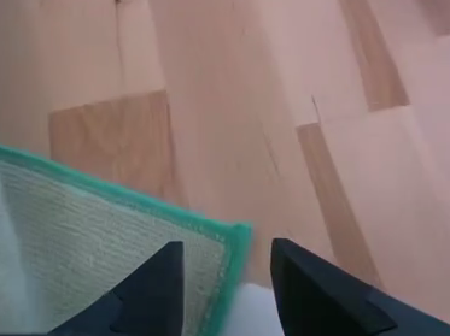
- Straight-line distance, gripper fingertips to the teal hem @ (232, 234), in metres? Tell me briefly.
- Around 0.021 m to the teal hem @ (232, 234).
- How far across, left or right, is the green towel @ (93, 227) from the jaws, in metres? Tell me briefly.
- Estimate: 0.043 m left.
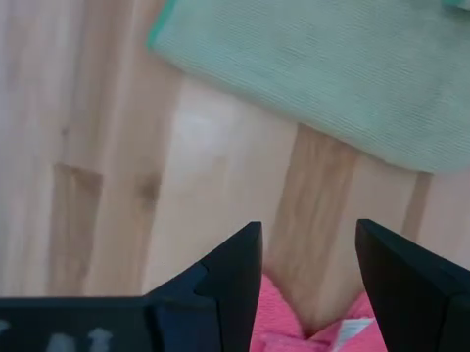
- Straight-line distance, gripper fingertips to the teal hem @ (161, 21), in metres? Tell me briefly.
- Around 0.175 m to the teal hem @ (161, 21).
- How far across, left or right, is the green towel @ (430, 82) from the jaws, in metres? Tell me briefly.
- Estimate: 0.093 m right.
